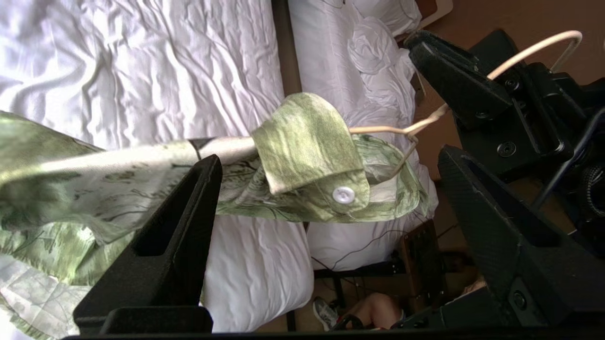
Question: depth check: the buttoned collar at column 344, row 194 vs the point at column 99, row 33, which is farther
Reply in plain English.
Answer: Of the two, the buttoned collar at column 344, row 194 and the point at column 99, row 33, the farther is the point at column 99, row 33.

Question: What's the distance from my viewpoint to the point at column 302, row 153? (in cm) Reply in plain English.
Answer: The camera sees the point at column 302, row 153 at a depth of 15.1 centimeters.

Question: What depth does the camera see the point at column 297, row 284 at? (in cm) Reply in plain English.
Answer: Seen from the camera, the point at column 297, row 284 lies at a depth of 89.7 centimeters.

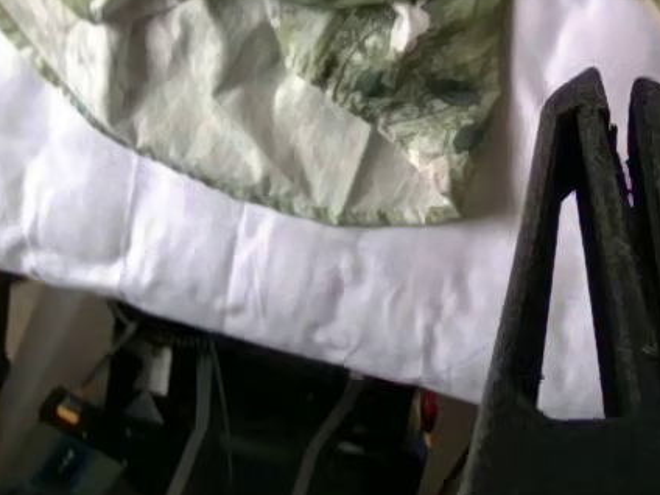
Question: What's the distance from my viewpoint to the point at column 403, row 5? (in cm) Reply in plain English.
Answer: The camera sees the point at column 403, row 5 at a depth of 50.6 centimeters.

Question: What depth does the camera see the point at column 123, row 150 at? (in cm) Reply in plain English.
Answer: Seen from the camera, the point at column 123, row 150 lies at a depth of 59.1 centimeters.

